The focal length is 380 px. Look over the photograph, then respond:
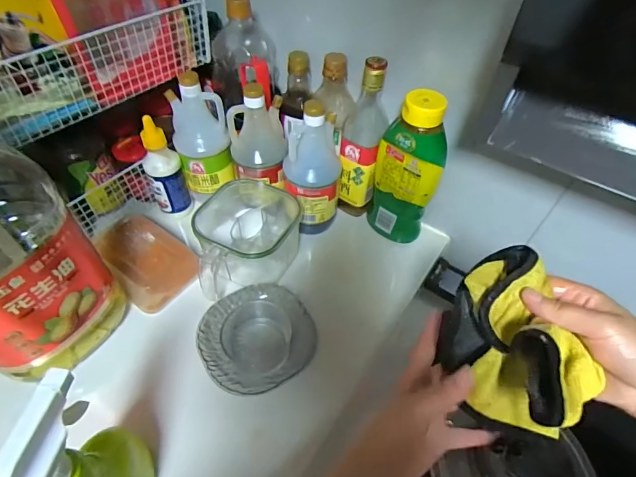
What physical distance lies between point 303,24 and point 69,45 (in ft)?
1.145

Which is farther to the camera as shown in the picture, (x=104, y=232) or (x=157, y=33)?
(x=104, y=232)

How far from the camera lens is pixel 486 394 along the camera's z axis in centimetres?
30.4

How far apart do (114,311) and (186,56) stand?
15.31 inches

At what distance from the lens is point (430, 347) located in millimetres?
367

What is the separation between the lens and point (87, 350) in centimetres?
49.3

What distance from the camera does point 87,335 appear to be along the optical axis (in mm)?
488

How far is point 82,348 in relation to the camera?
1.608 feet

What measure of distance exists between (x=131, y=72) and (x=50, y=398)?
0.424m

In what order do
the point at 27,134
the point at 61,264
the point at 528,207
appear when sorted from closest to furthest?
1. the point at 61,264
2. the point at 27,134
3. the point at 528,207

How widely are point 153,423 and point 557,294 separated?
46.4 centimetres

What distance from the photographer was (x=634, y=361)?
26.5 centimetres

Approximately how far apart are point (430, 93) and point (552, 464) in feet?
1.593

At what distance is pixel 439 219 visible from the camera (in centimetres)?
65.6

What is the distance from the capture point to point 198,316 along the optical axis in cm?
51.3

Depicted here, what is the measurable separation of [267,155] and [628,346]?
473mm

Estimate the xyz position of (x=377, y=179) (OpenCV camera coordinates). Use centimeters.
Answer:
(9.2, -9.1, 58.5)

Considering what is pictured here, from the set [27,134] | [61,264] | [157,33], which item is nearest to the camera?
[61,264]

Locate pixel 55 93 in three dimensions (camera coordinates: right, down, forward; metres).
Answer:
(-0.311, -0.173, 0.448)

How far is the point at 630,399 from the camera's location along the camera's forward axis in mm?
274

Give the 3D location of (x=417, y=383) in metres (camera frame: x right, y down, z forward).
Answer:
(0.094, 0.136, 0.353)

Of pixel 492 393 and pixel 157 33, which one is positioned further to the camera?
pixel 157 33

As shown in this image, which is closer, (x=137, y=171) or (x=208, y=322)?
(x=208, y=322)
